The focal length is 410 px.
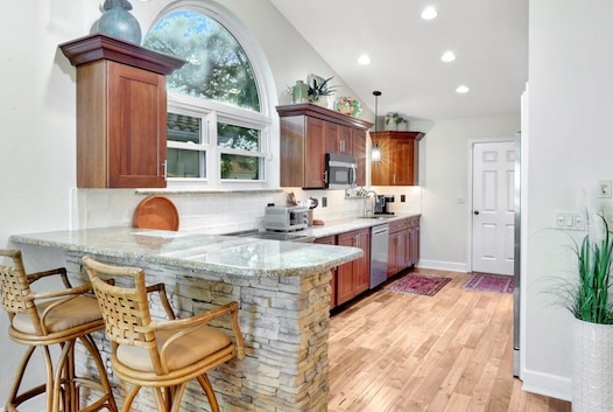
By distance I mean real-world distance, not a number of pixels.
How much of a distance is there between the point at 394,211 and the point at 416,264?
36.7 inches

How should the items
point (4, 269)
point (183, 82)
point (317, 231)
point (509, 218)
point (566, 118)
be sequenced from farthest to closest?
point (509, 218) → point (317, 231) → point (183, 82) → point (566, 118) → point (4, 269)

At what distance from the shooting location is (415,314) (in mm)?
4411

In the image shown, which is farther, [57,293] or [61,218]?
[61,218]

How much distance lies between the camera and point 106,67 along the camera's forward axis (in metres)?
2.34

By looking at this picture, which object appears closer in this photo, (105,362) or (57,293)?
(57,293)

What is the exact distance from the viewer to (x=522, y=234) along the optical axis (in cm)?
304

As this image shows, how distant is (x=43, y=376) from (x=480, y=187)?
593 centimetres

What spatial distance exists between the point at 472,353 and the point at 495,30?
124 inches

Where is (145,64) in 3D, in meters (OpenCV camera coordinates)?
(-1.01, -0.88, 2.52)

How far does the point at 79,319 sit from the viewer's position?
189 centimetres

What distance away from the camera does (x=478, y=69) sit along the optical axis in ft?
16.5

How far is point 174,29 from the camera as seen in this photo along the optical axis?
338 cm

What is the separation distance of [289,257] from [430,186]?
550 centimetres

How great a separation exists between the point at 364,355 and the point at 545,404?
4.03 feet

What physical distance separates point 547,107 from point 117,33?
9.02ft

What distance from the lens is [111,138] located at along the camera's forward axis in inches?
94.0

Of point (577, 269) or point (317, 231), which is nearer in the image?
point (577, 269)

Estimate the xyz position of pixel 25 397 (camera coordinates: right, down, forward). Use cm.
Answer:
(-147, 99, 210)

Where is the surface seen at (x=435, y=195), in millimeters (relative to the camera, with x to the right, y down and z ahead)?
(2063, -171, 6726)

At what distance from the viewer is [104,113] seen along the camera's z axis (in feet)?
7.80

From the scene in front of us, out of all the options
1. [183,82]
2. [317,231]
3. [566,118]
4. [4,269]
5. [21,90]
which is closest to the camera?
[4,269]

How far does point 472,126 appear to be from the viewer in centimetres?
637
